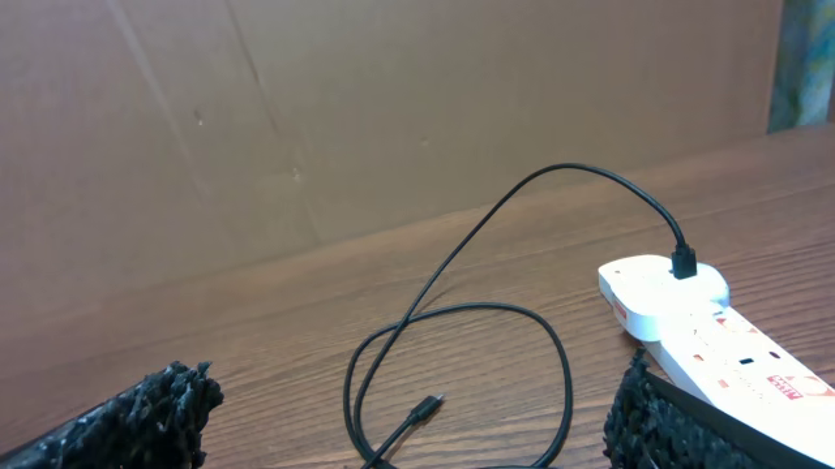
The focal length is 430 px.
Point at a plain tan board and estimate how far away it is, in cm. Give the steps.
Location: (439, 95)
Edges: (278, 120), (766, 120)
Span in pixels = 766 - 278 = 488 px
True span ≈ 68.1 cm
Depth = focal length × true span / span in pixels = 430 × 68.1 / 488 = 60.0 cm
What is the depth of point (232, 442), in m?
0.345
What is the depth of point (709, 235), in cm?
42.3
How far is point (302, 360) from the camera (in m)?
0.417
